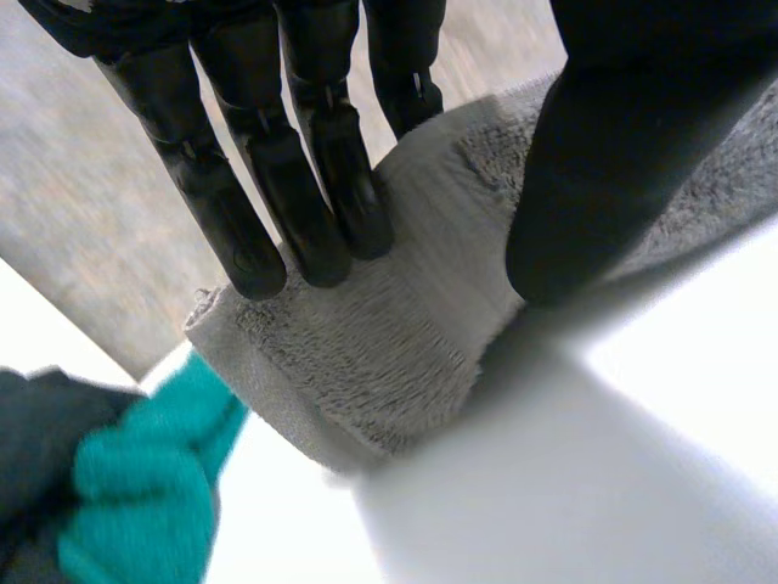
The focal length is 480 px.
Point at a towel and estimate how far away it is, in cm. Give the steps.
Position in the image: (141, 526)
Edges: (76, 452), (213, 488)
Apparent size = sqrt((213 - 76)^2 + (488 - 452)^2) = 142 px
Physical size: about 6.8 cm
Depth = focal length * physical size / apparent size = 480 * 6.8 / 142 = 23.0 cm
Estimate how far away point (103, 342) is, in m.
0.575
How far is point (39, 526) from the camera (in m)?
0.208
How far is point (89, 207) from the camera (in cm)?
53.5
